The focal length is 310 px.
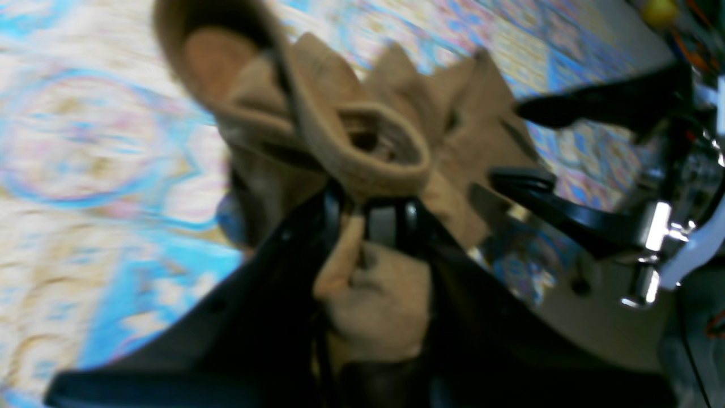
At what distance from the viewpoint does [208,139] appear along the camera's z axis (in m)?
0.21

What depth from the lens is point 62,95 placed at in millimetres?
181

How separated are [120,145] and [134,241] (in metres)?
0.06

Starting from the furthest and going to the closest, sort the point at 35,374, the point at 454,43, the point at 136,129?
the point at 454,43, the point at 136,129, the point at 35,374

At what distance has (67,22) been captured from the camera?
0.20m

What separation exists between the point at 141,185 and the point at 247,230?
6.6cm

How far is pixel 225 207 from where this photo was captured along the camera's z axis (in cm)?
19.9

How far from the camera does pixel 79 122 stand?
0.18m

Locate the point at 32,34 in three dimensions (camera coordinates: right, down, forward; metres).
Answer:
(-0.211, -0.108, 0.187)

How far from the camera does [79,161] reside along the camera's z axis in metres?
0.17

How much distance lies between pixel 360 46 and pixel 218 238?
0.732 ft

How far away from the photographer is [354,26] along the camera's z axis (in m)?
0.30

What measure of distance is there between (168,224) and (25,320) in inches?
3.00

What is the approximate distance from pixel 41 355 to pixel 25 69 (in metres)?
0.16

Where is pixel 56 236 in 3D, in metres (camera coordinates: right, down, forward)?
(-0.167, 0.016, 0.162)

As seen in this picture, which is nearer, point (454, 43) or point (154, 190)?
point (154, 190)

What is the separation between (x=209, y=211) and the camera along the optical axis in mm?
195

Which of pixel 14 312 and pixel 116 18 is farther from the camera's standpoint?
pixel 116 18

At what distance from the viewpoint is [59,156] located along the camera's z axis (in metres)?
0.17

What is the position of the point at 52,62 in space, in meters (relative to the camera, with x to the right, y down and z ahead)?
(-0.194, -0.089, 0.184)

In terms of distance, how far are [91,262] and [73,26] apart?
156mm

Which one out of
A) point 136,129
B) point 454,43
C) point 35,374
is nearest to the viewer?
point 35,374
